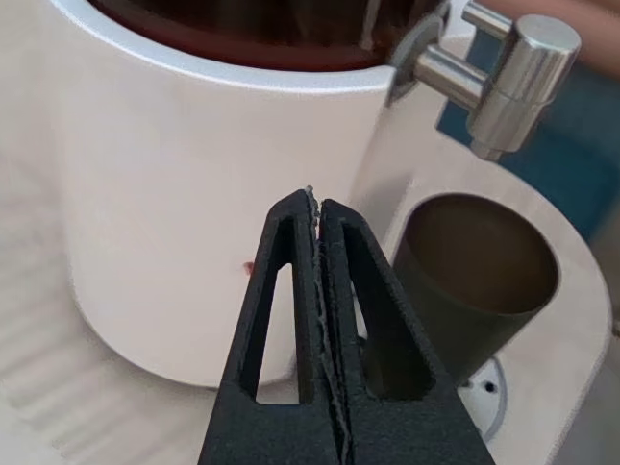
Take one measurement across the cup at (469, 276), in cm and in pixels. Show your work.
Real span ≈ 7.7 cm
Edge pixels: (410, 215), (519, 329)
Apparent span = √((519 - 410)² + (329 - 215)²) = 158 px
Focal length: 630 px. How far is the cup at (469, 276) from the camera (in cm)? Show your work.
Depth = focal length · real span / apparent span = 630 · 7.7 / 158 = 30.7 cm
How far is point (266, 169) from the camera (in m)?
0.267
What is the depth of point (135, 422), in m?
0.398
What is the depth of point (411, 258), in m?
0.297
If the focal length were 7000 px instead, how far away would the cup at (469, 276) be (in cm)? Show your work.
Depth = focal length · real span / apparent span = 7000 · 7.7 / 158 = 341.1 cm
